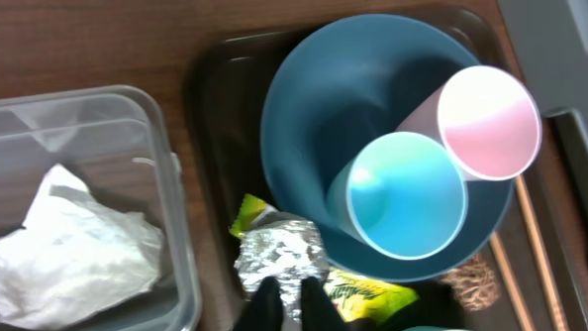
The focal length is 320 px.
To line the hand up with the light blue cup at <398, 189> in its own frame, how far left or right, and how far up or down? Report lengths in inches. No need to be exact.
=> 3 inches right / 2 inches down
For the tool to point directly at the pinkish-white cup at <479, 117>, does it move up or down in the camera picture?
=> up
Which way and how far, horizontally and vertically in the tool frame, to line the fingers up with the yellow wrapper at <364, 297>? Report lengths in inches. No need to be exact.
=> 2 inches right / 5 inches down
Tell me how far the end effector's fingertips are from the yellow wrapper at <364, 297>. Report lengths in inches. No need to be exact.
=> 7 inches
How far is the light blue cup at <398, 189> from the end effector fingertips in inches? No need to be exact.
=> 7 inches
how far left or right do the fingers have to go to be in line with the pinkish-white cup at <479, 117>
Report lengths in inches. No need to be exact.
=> 5 inches right
